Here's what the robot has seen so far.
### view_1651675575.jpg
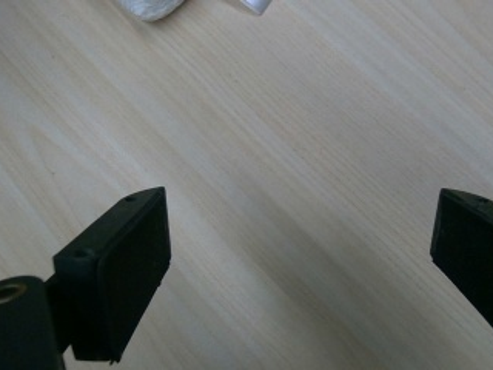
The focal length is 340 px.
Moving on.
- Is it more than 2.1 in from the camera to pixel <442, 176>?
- Yes.
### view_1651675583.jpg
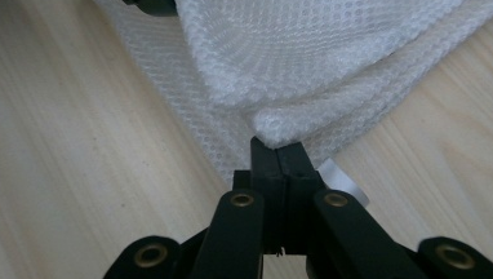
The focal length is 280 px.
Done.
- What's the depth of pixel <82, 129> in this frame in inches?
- 5.4 in.
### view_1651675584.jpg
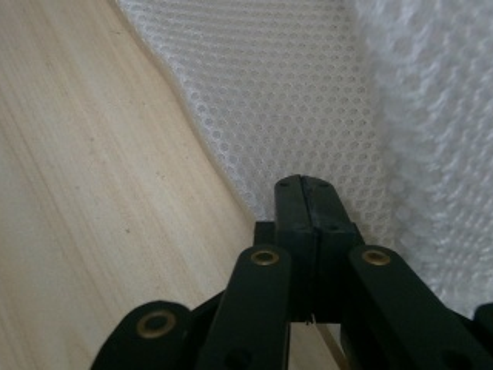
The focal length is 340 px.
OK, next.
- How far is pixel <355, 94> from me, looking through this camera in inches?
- 4.0 in.
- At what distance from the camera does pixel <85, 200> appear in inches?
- 4.7 in.
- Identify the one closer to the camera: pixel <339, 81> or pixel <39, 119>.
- Pixel <339, 81>.
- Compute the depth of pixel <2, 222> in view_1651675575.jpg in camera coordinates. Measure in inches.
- 6.5 in.
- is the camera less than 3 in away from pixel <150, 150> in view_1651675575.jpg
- No.
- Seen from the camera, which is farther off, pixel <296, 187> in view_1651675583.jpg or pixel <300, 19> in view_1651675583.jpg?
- Pixel <300, 19> in view_1651675583.jpg.
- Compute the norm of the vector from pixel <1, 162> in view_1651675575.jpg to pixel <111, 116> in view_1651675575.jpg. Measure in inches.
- 2.3 in.
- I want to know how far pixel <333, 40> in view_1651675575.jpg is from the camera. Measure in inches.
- 5.7 in.
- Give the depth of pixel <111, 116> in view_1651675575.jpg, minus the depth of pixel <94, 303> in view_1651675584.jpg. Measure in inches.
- 1.9 in.
